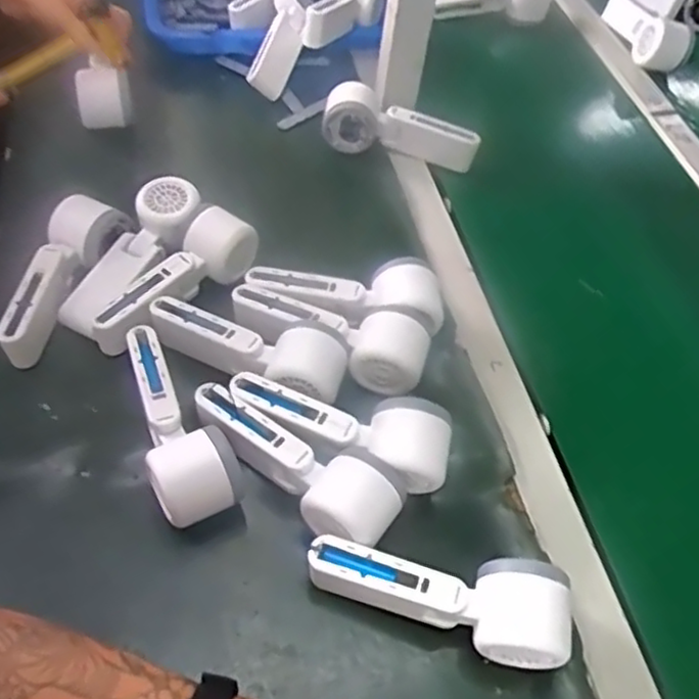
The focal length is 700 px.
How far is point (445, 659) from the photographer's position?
0.453 m

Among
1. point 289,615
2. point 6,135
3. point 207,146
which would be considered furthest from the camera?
point 207,146

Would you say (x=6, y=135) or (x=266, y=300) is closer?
(x=266, y=300)

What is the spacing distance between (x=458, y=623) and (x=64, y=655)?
0.244m

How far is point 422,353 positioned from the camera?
0.571 m

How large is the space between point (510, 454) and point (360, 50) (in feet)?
1.944

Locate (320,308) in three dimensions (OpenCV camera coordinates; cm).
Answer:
(-2.5, -3.5, 59.2)

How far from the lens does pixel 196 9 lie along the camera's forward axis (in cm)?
90.8

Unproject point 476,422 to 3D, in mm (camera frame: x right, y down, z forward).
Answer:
(102, 59, 568)

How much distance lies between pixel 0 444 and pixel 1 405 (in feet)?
0.117

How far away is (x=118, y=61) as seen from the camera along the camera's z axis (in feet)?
2.379

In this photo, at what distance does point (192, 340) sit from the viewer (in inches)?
22.27

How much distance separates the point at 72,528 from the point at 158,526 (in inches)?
2.33

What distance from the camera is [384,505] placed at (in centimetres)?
47.0

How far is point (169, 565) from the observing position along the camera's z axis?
0.478 meters

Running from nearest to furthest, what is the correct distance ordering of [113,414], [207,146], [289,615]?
[289,615]
[113,414]
[207,146]

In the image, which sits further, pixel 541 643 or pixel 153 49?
pixel 153 49

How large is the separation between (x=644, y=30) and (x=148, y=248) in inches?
28.83

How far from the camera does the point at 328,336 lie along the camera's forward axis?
560mm

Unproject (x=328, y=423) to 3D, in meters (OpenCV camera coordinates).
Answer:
(-0.015, 0.054, 0.507)

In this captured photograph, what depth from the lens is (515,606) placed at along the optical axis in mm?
427

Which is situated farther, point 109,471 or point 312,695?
point 109,471

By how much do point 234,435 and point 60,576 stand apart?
0.497ft
